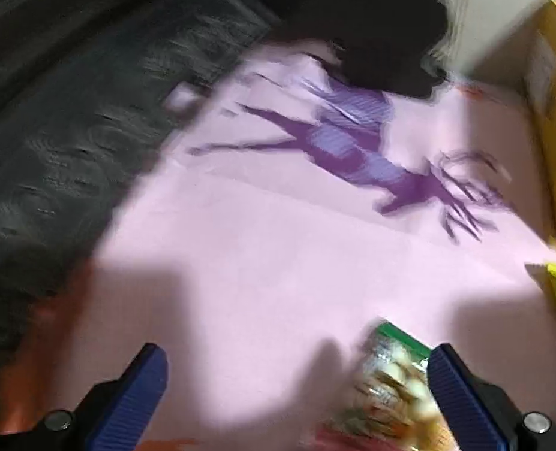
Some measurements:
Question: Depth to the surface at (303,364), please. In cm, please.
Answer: 16.9 cm

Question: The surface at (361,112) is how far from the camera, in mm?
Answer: 290 mm

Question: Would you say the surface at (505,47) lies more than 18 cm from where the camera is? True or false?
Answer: true

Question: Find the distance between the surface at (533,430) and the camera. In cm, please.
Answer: 5.9 cm

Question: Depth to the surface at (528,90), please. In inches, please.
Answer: 11.6 in

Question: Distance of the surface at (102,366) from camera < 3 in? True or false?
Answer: false

